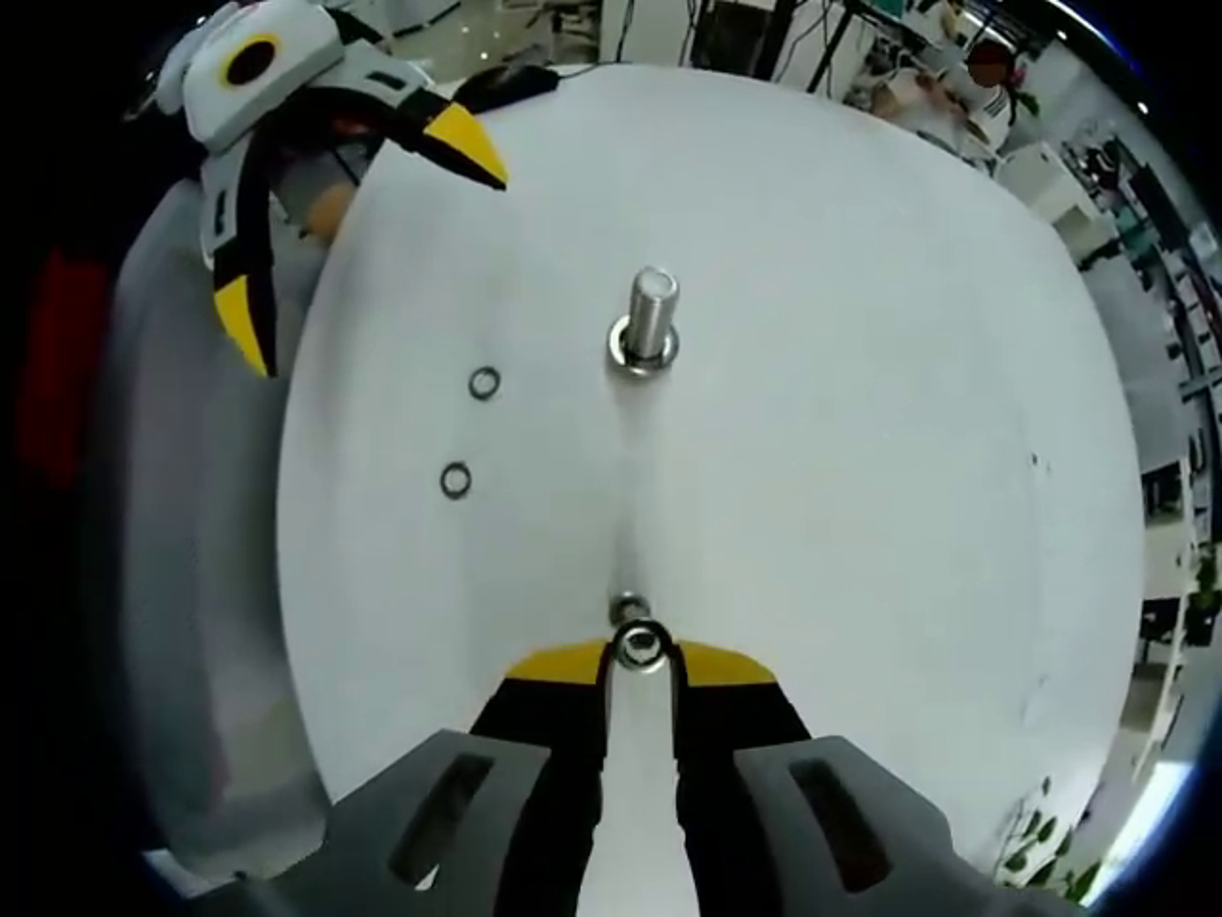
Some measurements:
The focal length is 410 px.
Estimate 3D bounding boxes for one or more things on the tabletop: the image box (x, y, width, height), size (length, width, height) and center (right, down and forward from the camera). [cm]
- silver metal bolt: [607, 267, 73, 111]; [3.4, 2.9, 6.7]; [1.5, -5.9, 18.1] cm

